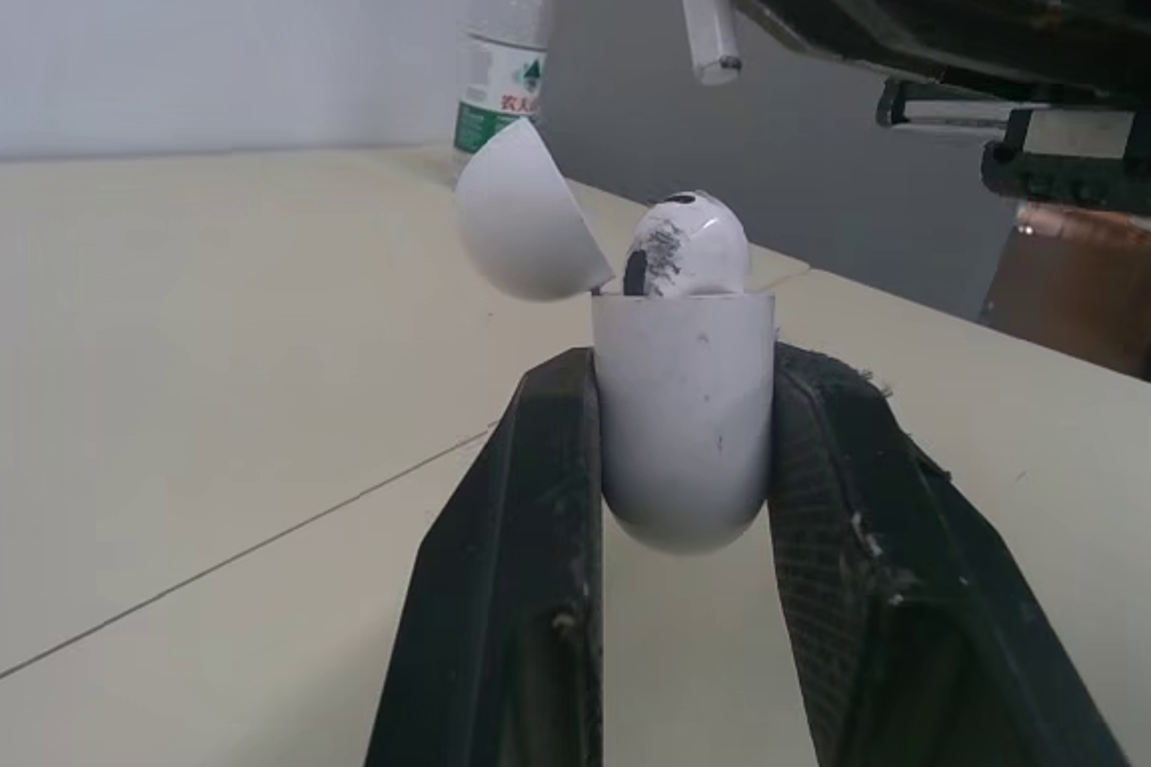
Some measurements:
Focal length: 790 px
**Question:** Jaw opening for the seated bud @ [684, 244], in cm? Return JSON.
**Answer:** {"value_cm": 1.2}

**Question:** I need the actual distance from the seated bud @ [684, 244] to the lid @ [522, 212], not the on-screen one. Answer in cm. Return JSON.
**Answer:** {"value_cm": 2.0}

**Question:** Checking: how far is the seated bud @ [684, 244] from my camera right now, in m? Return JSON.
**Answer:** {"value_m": 0.082}

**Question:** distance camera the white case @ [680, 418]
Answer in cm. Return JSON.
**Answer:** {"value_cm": 7.9}

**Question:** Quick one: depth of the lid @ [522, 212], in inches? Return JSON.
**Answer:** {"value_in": 3.5}

